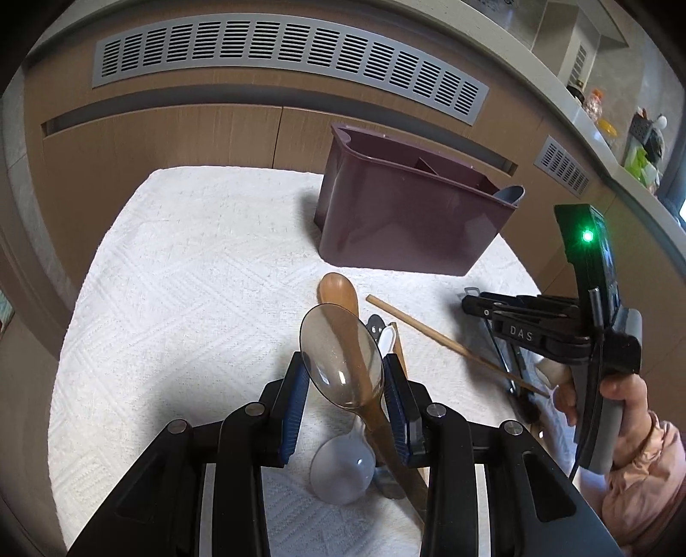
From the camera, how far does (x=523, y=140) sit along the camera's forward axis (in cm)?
35.1

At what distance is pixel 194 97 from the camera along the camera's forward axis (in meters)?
0.236

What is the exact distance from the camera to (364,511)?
0.358 ft

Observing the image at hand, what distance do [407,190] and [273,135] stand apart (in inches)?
9.19

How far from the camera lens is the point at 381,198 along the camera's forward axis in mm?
186

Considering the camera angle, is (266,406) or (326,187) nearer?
(266,406)

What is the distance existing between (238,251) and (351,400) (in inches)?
6.31

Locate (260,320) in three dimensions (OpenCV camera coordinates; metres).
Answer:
(-0.058, 0.022, 0.177)

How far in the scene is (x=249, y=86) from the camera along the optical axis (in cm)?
24.6

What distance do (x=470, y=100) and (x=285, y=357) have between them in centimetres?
43.0

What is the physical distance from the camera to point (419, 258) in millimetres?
245

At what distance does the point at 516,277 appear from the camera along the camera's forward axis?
0.326m

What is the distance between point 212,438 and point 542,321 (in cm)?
18.8

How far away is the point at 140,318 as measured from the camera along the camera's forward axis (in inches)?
5.71

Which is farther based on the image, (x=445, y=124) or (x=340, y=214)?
(x=445, y=124)

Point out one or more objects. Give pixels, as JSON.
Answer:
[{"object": "clear spoon", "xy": [340, 360]}]

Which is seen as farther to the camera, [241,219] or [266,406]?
[241,219]

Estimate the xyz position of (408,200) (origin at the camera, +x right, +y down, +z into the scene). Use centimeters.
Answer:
(5.0, -6.9, 19.1)
